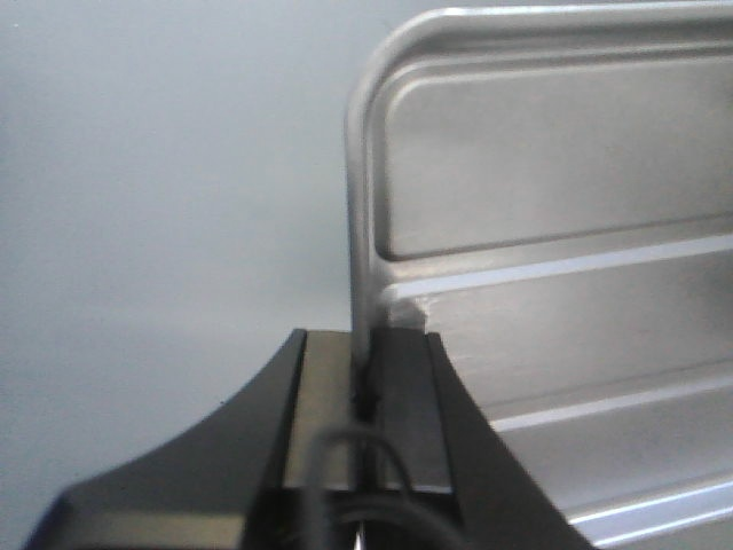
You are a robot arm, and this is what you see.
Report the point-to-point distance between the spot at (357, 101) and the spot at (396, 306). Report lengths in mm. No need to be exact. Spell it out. forty-five millimetres
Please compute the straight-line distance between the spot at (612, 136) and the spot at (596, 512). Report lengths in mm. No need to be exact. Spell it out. one hundred six millimetres
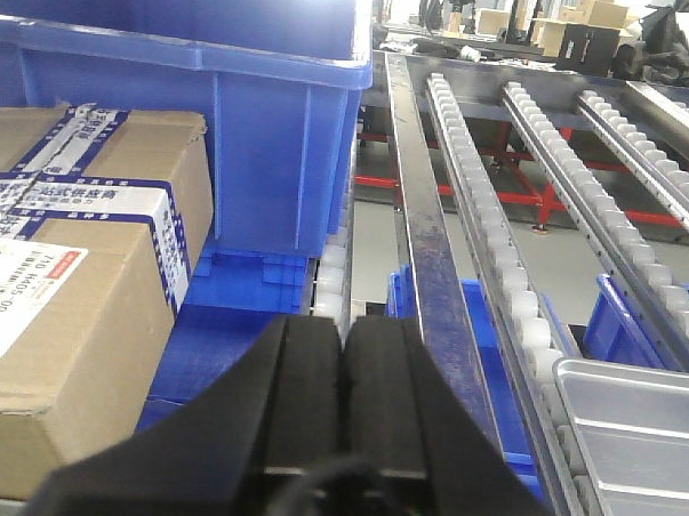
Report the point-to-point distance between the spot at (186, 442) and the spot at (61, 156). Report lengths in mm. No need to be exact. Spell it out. three hundred thirteen millimetres
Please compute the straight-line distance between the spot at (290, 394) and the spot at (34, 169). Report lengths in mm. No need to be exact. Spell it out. two hundred ninety-four millimetres
